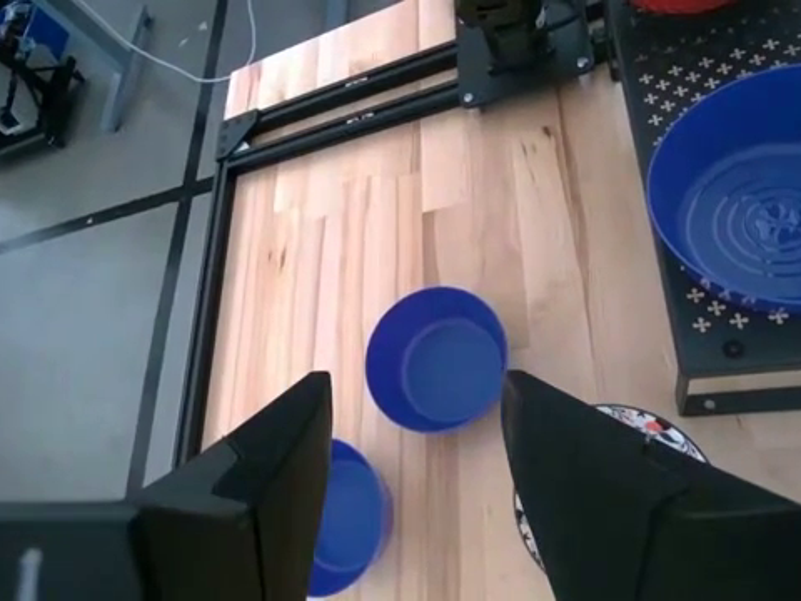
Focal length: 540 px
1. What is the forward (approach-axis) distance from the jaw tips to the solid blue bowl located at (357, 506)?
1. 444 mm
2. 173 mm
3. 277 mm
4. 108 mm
3
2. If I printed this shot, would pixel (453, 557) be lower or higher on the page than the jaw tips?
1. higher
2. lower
2
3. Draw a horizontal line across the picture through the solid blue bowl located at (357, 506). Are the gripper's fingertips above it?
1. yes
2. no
1
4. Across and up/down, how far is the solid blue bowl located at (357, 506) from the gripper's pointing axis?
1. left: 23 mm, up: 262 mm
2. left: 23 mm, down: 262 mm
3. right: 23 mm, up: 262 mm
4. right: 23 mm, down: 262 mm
2
